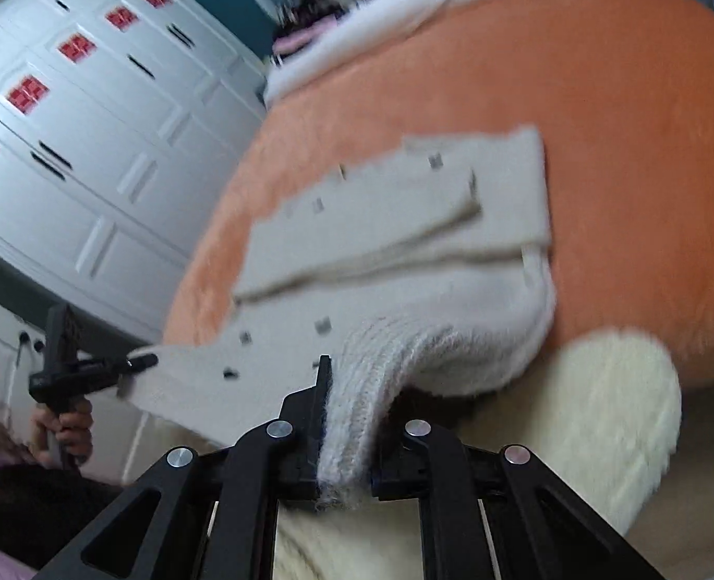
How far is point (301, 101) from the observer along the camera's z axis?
983 mm

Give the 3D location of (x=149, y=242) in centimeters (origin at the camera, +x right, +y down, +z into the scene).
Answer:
(-95.2, -21.5, 124.9)

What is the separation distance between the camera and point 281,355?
29.8cm

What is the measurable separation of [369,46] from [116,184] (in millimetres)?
1219

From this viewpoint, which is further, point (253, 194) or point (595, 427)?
point (253, 194)

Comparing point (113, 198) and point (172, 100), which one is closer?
point (113, 198)

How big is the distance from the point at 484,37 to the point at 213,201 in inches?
59.23

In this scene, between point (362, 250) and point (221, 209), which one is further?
point (221, 209)

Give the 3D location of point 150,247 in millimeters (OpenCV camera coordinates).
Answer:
(-945, -193, 1255)

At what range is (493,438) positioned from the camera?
0.753 feet

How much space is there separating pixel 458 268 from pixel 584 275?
0.435 feet

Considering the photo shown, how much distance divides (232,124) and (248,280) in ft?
5.864

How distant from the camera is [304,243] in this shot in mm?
374

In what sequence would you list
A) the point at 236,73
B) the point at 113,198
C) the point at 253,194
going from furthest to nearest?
1. the point at 236,73
2. the point at 113,198
3. the point at 253,194

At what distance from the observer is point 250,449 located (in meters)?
0.074

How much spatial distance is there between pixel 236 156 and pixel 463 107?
1.660m

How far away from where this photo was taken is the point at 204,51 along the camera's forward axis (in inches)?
59.70

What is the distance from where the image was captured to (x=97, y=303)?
1.021m

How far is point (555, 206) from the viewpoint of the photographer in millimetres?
294

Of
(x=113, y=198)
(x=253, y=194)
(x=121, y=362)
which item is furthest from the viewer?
(x=113, y=198)

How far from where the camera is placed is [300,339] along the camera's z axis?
0.296 metres

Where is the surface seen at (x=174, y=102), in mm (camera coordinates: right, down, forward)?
(-1016, -1054, 1372)

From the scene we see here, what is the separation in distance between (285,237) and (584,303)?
0.357 metres
